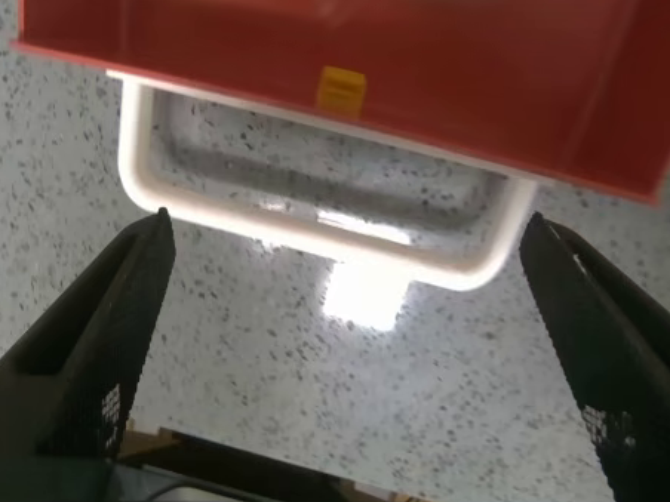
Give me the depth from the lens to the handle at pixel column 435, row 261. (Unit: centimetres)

I'd say 18.3 centimetres.

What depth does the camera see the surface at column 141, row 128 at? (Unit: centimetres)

17.3 centimetres.

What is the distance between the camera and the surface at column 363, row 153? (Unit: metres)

Depth: 0.206 metres.

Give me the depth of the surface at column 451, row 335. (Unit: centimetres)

About 23.2 centimetres from the camera.

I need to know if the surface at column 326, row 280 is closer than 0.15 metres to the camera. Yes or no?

no

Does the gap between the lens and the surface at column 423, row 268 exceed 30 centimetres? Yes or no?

no

